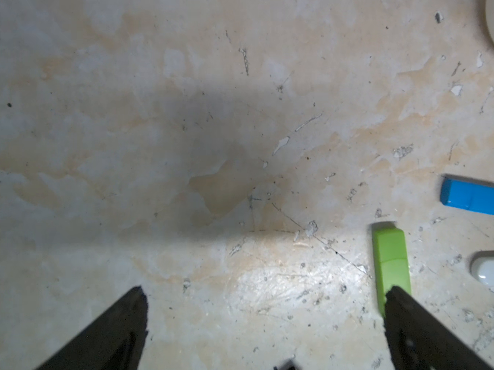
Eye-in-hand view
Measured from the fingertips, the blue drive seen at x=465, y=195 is 5.5 inches away.
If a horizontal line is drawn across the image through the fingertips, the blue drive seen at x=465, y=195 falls above it.
